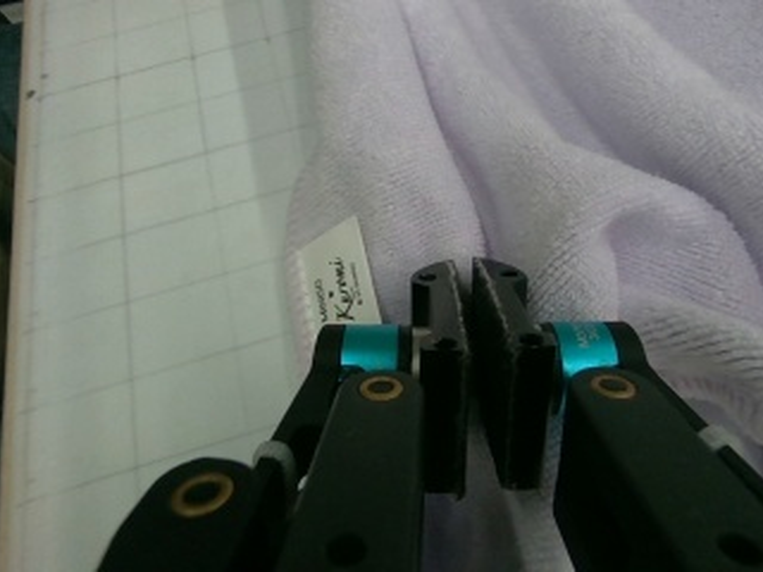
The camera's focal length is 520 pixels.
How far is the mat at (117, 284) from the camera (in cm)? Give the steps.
True span ≈ 6.8 cm
Edges: (14, 281), (283, 290)
Span in the image = √((283 - 14)² + (290 - 281)²) = 269 px
Distance from the camera = focal length · true span / span in the image = 520 · 6.8 / 269 = 13.1 cm
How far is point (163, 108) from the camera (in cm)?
14.9
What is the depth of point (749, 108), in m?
0.13
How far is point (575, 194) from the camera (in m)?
0.12
